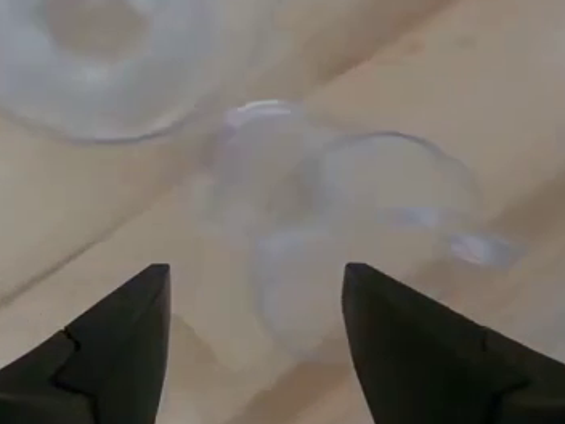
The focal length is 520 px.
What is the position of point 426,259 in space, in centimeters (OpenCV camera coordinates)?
(7.0, 2.3, 26.8)

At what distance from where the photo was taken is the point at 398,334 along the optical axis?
0.09 meters

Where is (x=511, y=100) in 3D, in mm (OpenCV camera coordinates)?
(106, -52, 255)

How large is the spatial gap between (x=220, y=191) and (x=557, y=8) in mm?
174

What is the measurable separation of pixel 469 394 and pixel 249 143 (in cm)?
15.8

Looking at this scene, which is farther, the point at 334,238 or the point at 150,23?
the point at 334,238

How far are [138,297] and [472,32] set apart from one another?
0.679 ft

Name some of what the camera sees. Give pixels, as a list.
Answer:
- wider glass (92, 13)

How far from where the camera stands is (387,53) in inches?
8.81

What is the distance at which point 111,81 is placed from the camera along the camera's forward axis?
0.19 metres

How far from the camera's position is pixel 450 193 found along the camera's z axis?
26.1cm

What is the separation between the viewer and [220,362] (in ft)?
0.80

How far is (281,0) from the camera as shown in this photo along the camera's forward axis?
200mm

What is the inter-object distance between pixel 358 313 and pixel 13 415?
7.3 cm

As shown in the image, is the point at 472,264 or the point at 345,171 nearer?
the point at 345,171

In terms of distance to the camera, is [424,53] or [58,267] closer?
[58,267]

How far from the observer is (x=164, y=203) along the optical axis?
20.9 centimetres

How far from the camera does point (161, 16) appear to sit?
0.606 feet
